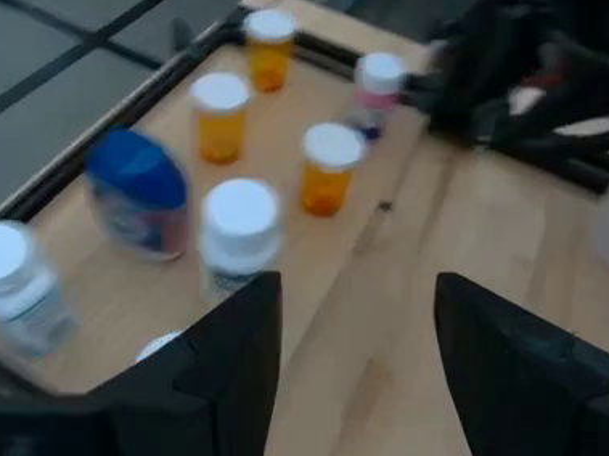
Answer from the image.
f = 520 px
Should a stitched panorama frame go on the left or right edge to reveal more space on the side of the gripper opposite the blue bottle at pixel (138,182)? Answer in JSON.
Answer:
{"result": "right"}
Which direction, right or left in the image, do you nudge the white bottle at pixel (2,275) to move it nearer the blue bottle at pixel (138,182)? Answer in JSON.
Answer:
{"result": "right"}
Moving the white cap at pixel (335,143) only sideways to close the gap with the white bottle at pixel (2,275), does it go left or right? Answer in JSON.
Answer:
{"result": "left"}
